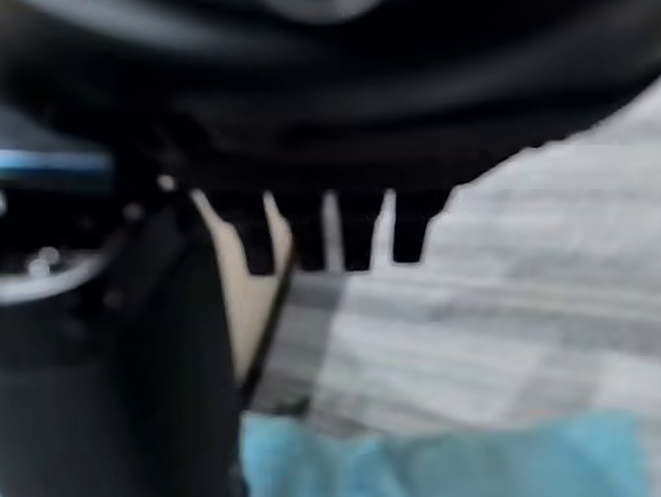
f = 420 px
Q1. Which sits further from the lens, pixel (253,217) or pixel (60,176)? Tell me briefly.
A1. Farther: pixel (253,217)

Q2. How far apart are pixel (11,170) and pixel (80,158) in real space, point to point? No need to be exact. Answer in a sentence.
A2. It's about 0.01 m.

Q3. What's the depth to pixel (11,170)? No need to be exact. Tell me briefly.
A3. 0.06 m, roughly.

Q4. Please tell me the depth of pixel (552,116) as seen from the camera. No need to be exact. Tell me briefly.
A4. 0.07 m from the camera.

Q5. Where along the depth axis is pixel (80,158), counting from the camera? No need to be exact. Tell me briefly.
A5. Close to 0.06 m.

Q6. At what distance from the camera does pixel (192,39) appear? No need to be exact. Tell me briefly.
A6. About 0.05 m.

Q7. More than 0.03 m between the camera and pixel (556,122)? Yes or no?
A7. yes

